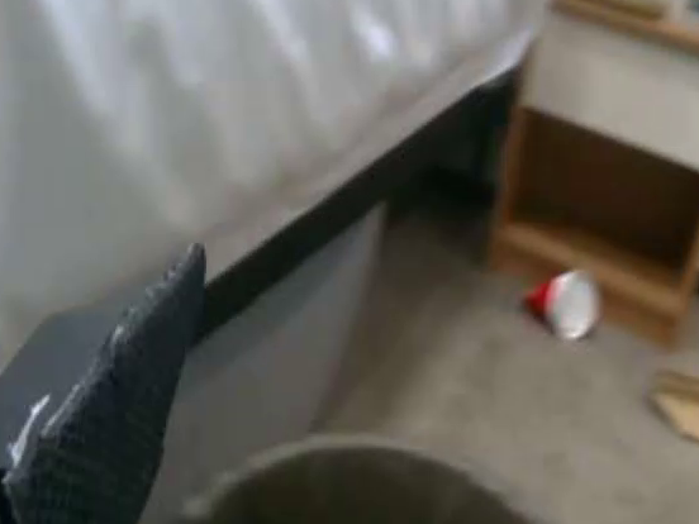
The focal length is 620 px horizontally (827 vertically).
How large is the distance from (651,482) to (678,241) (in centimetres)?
55.8

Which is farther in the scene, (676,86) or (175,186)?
(676,86)

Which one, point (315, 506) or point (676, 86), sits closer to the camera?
point (315, 506)

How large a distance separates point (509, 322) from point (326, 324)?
44.9 centimetres

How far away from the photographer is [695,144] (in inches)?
38.59

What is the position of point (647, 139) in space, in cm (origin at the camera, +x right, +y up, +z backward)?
(50.8, 15.6, -101.4)

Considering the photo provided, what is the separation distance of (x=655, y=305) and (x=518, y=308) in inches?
10.09

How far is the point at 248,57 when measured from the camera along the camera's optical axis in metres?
0.390

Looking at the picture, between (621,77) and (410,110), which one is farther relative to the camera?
(621,77)

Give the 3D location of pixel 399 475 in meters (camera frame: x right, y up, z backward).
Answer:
(0.029, -0.092, -0.353)

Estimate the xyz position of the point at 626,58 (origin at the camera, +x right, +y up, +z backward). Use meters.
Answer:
(0.461, 0.253, -0.993)

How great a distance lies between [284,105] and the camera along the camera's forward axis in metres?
0.437

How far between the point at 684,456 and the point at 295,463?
2.496ft

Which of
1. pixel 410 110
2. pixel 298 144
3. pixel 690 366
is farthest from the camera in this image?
pixel 690 366

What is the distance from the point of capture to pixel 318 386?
2.538 feet

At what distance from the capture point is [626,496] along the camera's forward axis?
30.94 inches

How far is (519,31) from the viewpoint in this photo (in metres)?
0.910

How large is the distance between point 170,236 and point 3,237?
108 millimetres

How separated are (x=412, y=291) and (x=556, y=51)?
40.1 centimetres

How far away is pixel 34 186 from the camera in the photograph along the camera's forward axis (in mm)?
275

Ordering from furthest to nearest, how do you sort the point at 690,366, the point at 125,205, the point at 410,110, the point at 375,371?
the point at 690,366 > the point at 375,371 > the point at 410,110 > the point at 125,205

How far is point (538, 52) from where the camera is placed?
1056 mm

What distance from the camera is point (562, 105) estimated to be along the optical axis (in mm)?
1065
